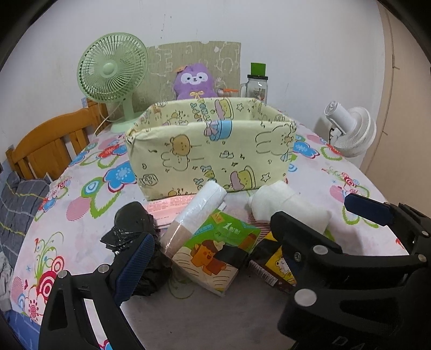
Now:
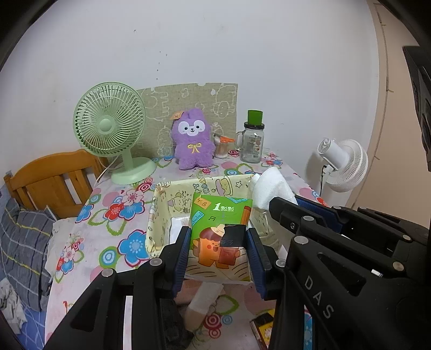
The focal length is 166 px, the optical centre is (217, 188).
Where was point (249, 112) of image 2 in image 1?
[252, 64]
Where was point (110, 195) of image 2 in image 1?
[106, 140]
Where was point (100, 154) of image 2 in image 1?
[101, 100]
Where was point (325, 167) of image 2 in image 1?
[332, 130]
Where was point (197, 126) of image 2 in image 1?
[200, 77]
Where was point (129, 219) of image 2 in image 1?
[122, 154]
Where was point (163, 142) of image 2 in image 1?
[165, 96]
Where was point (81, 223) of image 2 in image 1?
[73, 166]
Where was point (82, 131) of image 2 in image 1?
[85, 77]
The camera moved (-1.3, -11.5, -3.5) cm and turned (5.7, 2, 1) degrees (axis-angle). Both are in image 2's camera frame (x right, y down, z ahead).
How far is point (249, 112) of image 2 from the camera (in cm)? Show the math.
In image 1: (252, 64)
Lens distortion: too large to triangulate
Depth ≈ 50.3 cm
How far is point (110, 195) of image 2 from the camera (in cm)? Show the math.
In image 1: (106, 140)
Lens distortion: too large to triangulate
Depth ≈ 42.9 cm
